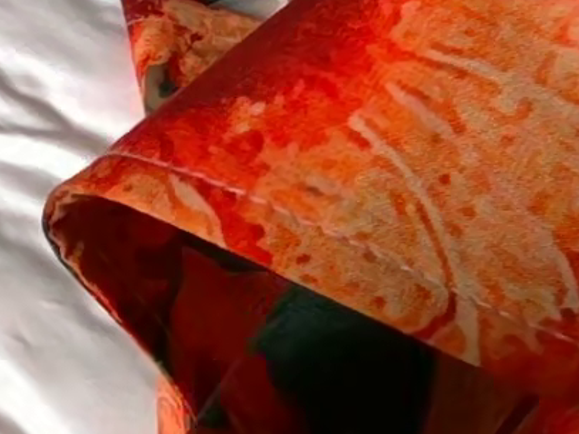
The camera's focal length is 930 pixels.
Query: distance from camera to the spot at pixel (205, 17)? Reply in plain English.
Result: The distance from the camera to the spot at pixel (205, 17) comes out to 47.4 centimetres.
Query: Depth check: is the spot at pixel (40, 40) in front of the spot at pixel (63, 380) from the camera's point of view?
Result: nope
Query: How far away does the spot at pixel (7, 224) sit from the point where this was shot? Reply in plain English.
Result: Along the camera's viewing axis, the spot at pixel (7, 224) is 44.4 centimetres out.
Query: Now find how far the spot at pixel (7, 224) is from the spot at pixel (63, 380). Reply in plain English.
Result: distance from the spot at pixel (63, 380) to the spot at pixel (7, 224) is roughly 8.9 centimetres
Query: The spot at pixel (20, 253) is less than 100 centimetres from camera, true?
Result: yep
